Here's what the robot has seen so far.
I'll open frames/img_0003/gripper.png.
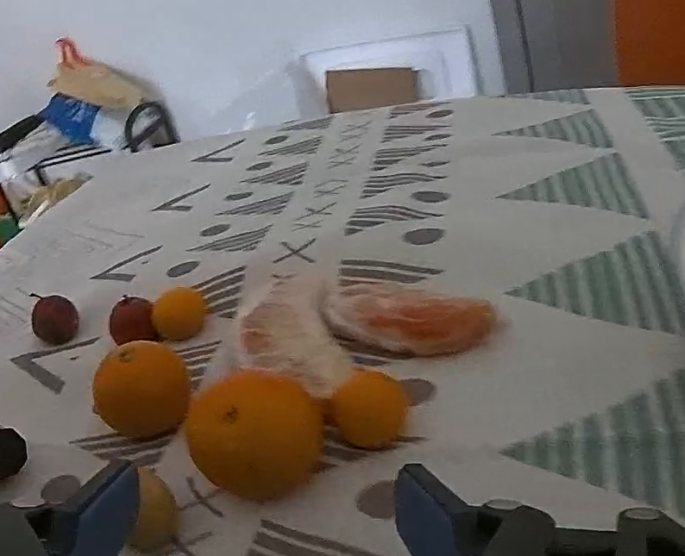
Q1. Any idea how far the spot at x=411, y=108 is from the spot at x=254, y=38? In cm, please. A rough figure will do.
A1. 136 cm

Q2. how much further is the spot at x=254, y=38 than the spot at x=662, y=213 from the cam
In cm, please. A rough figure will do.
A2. 141 cm

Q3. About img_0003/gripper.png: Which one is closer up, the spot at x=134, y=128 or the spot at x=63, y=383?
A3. the spot at x=63, y=383

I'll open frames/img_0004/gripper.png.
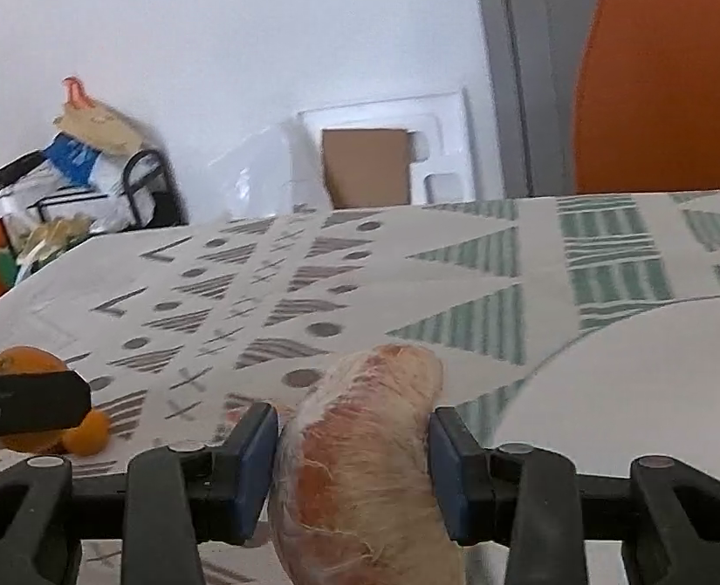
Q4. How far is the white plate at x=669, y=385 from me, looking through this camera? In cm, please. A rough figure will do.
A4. 24 cm

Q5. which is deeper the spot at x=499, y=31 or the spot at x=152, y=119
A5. the spot at x=152, y=119

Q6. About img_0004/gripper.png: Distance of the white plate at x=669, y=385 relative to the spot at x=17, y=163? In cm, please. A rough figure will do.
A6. 215 cm

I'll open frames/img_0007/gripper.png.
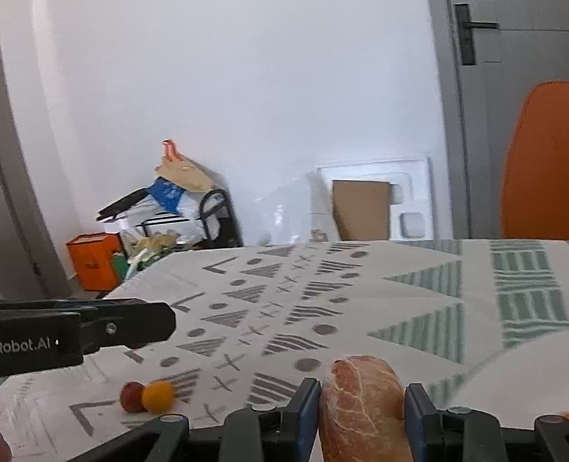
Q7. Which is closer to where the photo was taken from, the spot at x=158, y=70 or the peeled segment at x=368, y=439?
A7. the peeled segment at x=368, y=439

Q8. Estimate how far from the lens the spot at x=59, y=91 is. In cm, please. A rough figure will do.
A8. 220 cm

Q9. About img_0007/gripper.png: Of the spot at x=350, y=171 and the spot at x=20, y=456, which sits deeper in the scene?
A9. the spot at x=350, y=171

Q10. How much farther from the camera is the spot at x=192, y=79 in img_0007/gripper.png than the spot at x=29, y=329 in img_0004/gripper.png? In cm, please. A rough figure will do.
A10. 140 cm

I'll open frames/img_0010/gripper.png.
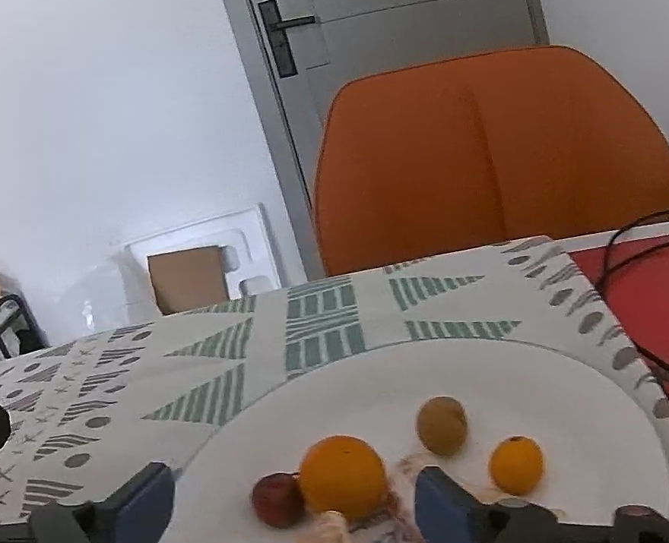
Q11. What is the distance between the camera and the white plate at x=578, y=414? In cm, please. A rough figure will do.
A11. 23 cm

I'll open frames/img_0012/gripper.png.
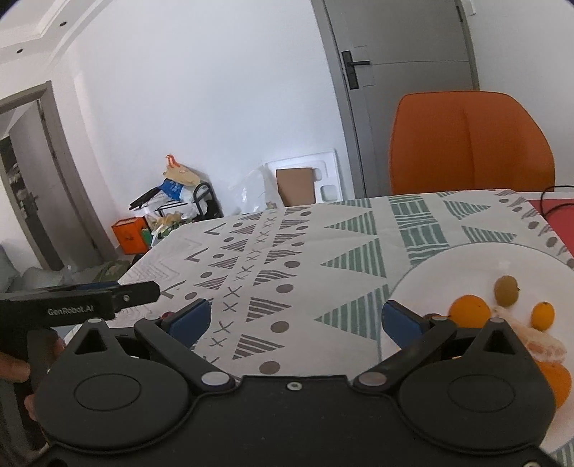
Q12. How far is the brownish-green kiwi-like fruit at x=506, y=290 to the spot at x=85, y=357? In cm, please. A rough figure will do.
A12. 27 cm

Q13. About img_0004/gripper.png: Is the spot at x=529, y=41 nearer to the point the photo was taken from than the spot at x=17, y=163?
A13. yep

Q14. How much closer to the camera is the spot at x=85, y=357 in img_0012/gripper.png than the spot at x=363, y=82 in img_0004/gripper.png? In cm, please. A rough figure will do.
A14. 159 cm

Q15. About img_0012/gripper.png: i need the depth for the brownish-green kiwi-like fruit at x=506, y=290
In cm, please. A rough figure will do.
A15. 17 cm

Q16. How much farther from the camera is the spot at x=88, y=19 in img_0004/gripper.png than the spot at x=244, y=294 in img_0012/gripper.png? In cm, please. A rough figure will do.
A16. 145 cm

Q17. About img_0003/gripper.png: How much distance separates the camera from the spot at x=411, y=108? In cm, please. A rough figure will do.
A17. 47 cm

